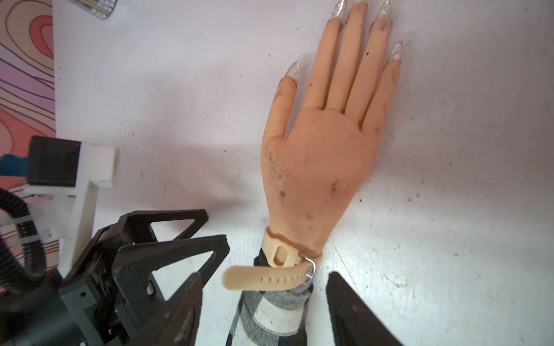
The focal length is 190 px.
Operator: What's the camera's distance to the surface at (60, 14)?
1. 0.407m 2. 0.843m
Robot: 1. 0.407m
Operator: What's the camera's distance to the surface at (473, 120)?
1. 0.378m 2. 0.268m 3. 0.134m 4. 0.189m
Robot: 3. 0.134m
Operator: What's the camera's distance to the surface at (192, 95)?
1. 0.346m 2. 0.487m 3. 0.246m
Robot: 3. 0.246m
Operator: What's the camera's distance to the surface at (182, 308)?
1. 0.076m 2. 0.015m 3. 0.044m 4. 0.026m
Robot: 1. 0.076m
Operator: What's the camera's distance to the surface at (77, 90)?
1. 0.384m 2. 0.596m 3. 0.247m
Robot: 1. 0.384m
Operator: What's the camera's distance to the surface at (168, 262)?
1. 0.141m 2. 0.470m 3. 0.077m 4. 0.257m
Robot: 1. 0.141m
